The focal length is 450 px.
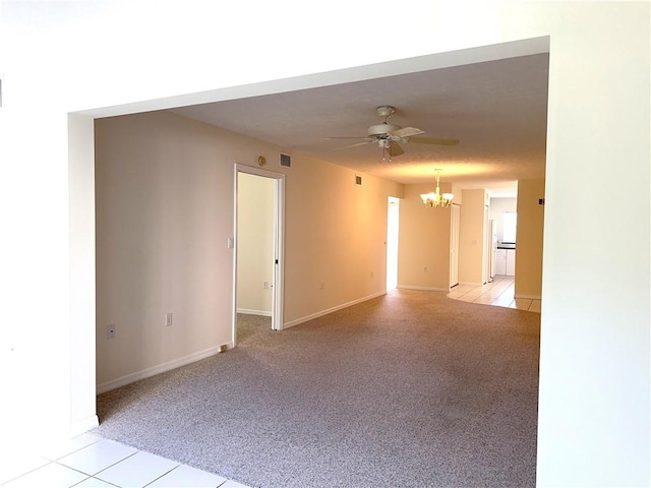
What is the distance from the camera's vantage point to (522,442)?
9.29 ft

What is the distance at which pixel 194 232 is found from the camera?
177 inches

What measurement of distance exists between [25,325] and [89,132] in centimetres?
132

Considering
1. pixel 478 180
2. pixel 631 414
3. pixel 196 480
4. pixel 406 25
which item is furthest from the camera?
pixel 478 180

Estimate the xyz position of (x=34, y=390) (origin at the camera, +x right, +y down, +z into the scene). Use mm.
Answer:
(-1879, 948, 2898)

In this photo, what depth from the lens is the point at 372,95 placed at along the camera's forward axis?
11.3ft

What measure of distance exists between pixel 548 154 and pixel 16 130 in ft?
10.2

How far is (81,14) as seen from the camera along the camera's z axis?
8.87 ft

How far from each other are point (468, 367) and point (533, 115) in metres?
2.42

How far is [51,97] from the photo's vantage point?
2.83 metres

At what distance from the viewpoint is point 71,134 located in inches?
110

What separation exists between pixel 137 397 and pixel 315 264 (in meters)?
3.44

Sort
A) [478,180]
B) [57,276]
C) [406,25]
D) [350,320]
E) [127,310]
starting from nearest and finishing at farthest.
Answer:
[406,25]
[57,276]
[127,310]
[350,320]
[478,180]

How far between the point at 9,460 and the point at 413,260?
27.4ft

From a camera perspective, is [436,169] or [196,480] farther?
[436,169]

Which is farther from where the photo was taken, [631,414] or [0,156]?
[0,156]

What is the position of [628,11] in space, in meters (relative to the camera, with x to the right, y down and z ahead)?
(0.96, -0.74, 1.43)

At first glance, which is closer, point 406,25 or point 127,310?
point 406,25

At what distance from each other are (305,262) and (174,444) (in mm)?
3740

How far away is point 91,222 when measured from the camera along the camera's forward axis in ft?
9.74

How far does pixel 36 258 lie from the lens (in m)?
2.89

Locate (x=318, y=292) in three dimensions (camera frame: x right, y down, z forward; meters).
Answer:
(-0.10, 0.72, 6.68)

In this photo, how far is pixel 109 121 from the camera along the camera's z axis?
3.60 metres
